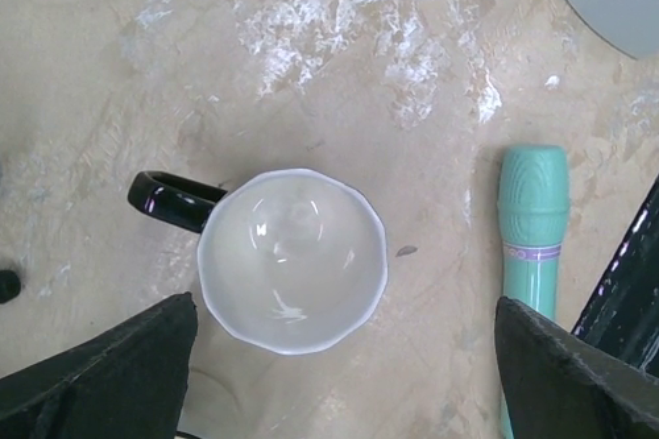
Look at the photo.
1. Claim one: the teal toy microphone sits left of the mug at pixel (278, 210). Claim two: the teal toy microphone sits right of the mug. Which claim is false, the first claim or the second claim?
the first claim
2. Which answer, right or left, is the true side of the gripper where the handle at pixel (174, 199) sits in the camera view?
left
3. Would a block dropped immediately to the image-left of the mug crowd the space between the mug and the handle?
yes
